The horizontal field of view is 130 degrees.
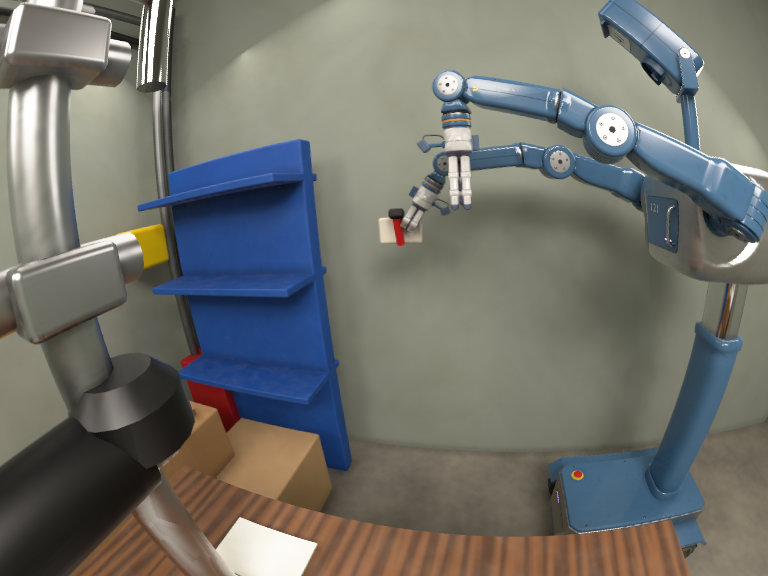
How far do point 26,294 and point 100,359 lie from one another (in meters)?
0.085

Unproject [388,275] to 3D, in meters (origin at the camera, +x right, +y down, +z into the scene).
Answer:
(0.018, -0.050, 1.362)

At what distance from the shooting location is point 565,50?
0.914 meters

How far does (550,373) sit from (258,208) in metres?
1.350

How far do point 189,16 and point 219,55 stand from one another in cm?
42.9

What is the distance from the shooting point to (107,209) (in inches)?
44.83

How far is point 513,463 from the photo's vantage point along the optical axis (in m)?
1.391

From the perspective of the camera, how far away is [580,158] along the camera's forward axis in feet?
2.528

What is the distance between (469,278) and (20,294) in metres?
1.284

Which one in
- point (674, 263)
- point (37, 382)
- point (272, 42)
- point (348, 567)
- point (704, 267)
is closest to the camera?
point (348, 567)

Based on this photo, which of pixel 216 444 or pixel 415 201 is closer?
pixel 415 201

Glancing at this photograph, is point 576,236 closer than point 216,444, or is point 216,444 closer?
point 216,444

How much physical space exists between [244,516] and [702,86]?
200.9 cm

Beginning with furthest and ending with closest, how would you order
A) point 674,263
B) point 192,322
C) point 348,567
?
point 192,322 → point 674,263 → point 348,567

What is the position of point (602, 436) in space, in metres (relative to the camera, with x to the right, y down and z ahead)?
(1.077, 0.732, 1.318)

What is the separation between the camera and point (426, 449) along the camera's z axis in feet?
5.162

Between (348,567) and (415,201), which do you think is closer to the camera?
(348,567)

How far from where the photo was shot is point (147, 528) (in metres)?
0.209

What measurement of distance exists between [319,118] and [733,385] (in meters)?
2.413

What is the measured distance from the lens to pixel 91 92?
92.2 centimetres

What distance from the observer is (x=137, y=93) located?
46.31 inches

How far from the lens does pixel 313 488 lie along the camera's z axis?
3.850 feet

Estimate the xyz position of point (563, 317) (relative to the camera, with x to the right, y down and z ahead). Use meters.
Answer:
(0.717, 0.118, 1.222)
